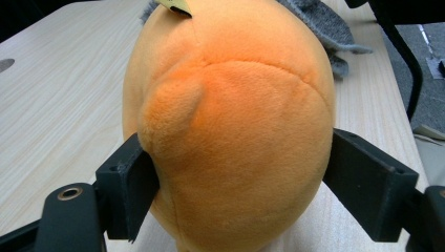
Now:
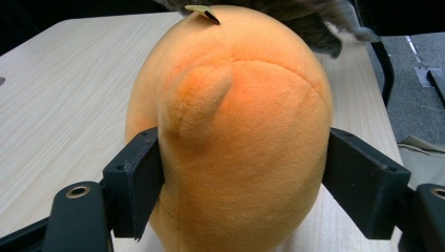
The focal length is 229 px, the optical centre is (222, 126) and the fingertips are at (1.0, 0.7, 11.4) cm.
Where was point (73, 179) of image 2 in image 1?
[77, 165]
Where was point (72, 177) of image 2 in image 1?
[76, 163]
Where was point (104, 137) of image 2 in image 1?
[113, 117]
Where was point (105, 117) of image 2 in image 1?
[114, 97]
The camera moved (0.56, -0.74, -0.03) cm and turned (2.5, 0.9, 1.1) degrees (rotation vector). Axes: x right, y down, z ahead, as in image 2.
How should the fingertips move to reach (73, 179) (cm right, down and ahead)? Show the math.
Same point in image 1: (77, 165)
Lens distortion: small
Corrected for the turn = (77, 165) rotated by (-2.5, -0.9, -1.1) degrees = (71, 179)
Parallax in x = 71 − 73 = -2 px, too small to triangulate
Depth by eye ≈ 19.4 cm
Right of the camera = (x − centre x) × depth ÷ focal length = (73 − 222) × 19.4 ÷ 229 = -12.6 cm
Down from the camera = (y − centre y) × depth ÷ focal length = (179 − 126) × 19.4 ÷ 229 = 4.5 cm
From the fingertips = (right, down, depth) − fingertips = (-12.6, 4.5, 19.4) − (1.0, 0.7, 11.4) = (-13.6, 3.8, 8.0) cm
Between the fingers? no
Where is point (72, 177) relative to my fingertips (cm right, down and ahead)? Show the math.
Same point in image 1: (76, 163)
Lens distortion: small
Corrected for the turn = (76, 163) rotated by (-2.5, -0.9, -1.1) degrees = (70, 177)
Parallax in x = 70 − 72 = -2 px, too small to triangulate
Depth by eye ≈ 19.4 cm
Right of the camera = (x − centre x) × depth ÷ focal length = (72 − 222) × 19.4 ÷ 229 = -12.7 cm
Down from the camera = (y − centre y) × depth ÷ focal length = (177 − 126) × 19.4 ÷ 229 = 4.3 cm
From the fingertips = (right, down, depth) − fingertips = (-12.7, 4.3, 19.4) − (1.0, 0.7, 11.4) = (-13.7, 3.6, 8.0) cm
Between the fingers? no
